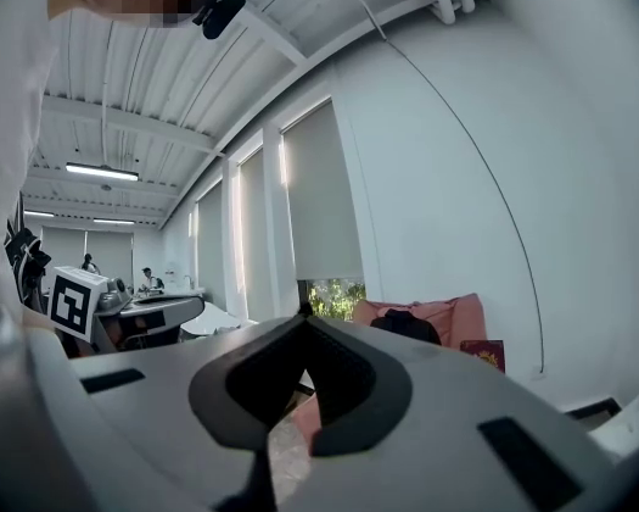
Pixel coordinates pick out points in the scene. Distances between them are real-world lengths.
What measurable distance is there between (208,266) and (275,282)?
6.921 ft

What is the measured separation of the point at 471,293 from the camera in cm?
74.7

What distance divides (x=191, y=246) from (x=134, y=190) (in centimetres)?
174.8

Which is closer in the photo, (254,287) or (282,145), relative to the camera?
(282,145)

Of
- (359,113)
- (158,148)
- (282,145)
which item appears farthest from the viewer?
(158,148)

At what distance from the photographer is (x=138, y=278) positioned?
131.95 inches

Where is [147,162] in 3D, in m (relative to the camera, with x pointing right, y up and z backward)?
(-2.991, 1.535, -2.162)

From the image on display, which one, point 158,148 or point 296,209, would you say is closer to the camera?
point 296,209

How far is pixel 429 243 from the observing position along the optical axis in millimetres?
865

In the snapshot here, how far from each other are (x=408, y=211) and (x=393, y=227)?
11.6cm

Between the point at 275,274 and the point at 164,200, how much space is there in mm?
3955

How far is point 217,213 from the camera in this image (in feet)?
8.81

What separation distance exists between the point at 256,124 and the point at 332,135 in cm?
103.6

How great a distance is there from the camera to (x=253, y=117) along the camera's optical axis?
68.46 inches

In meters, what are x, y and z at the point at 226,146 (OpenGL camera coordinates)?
(-1.325, 1.544, -2.155)

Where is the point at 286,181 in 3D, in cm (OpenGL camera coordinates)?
(-32.8, 75.2, -172.8)

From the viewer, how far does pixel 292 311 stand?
1.67 metres

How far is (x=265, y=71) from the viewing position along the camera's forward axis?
3.885 feet

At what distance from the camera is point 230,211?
2.21 m

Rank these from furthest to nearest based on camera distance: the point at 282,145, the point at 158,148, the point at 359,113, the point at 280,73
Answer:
the point at 158,148
the point at 282,145
the point at 280,73
the point at 359,113

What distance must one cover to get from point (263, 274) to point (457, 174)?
1.93 m

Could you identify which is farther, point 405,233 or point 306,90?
point 306,90

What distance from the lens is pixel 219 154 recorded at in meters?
2.15
